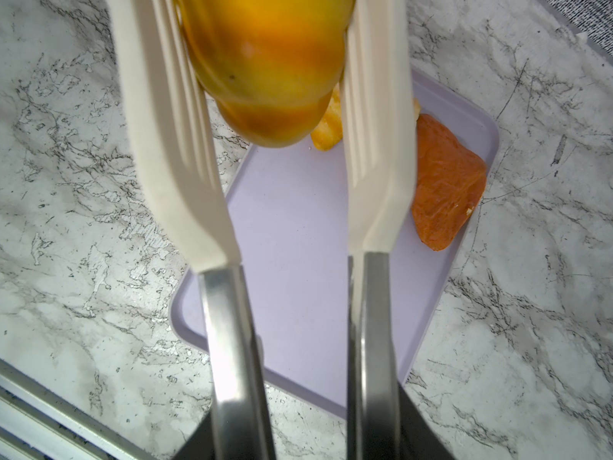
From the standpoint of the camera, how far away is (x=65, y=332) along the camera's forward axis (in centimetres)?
28.1

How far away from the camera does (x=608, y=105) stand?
337 mm

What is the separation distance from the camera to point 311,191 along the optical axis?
0.300 metres

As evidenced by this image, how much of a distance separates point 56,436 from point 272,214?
304mm

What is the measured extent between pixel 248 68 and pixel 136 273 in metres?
0.286

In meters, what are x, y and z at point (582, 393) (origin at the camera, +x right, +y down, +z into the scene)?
(0.353, 0.195, 0.323)

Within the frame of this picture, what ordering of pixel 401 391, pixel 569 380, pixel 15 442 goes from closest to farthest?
pixel 401 391 → pixel 15 442 → pixel 569 380

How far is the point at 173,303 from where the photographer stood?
279 millimetres

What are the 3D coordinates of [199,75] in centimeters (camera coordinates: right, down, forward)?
(-3.2, -4.3, 7.7)

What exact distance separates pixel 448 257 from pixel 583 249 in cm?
19.5

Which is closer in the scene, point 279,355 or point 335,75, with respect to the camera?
point 335,75

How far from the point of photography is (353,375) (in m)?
0.064

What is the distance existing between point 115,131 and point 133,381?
0.833 ft

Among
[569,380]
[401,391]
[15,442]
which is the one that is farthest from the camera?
[569,380]

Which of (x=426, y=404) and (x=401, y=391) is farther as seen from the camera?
(x=426, y=404)

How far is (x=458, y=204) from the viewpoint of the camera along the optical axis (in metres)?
0.279

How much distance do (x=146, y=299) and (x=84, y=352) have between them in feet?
0.254

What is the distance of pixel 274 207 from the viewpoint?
29.7 cm

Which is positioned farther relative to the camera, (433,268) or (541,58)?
(541,58)

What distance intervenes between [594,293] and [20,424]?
0.677m

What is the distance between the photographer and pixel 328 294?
0.980ft

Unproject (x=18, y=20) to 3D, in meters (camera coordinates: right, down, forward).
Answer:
(-0.313, -0.215, 0.284)

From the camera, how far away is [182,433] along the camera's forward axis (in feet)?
0.942
